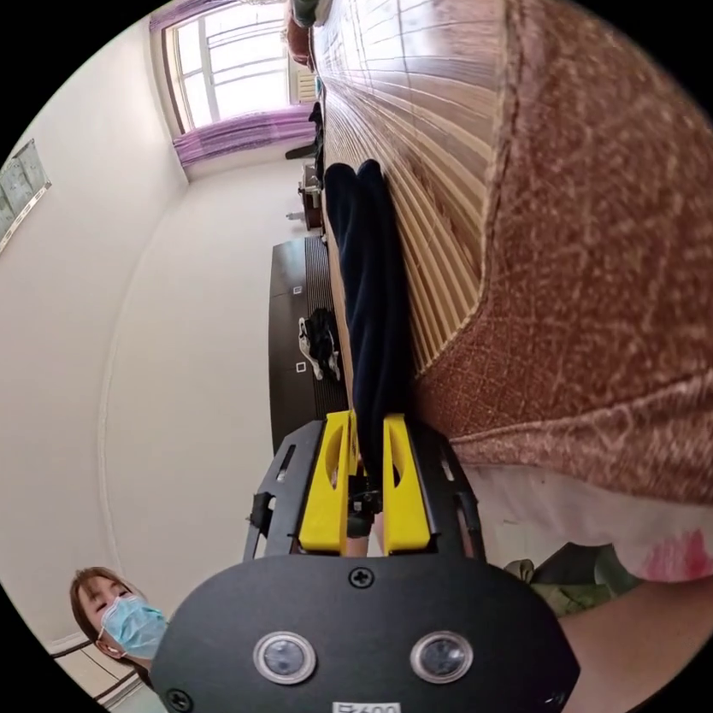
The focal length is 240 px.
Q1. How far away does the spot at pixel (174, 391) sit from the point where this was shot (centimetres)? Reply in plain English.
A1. The spot at pixel (174, 391) lies at roughly 190.7 centimetres from the camera.

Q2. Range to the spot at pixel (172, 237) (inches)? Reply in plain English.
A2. From the lens, the spot at pixel (172, 237) is about 107.2 inches away.

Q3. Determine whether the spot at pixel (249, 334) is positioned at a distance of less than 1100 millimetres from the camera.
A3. No

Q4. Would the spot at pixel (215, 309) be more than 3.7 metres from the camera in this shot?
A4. No

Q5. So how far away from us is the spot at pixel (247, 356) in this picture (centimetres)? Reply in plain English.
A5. The spot at pixel (247, 356) sits 208.0 centimetres from the camera.

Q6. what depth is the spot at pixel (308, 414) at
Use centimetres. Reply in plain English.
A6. The camera is separated from the spot at pixel (308, 414) by 188.0 centimetres.

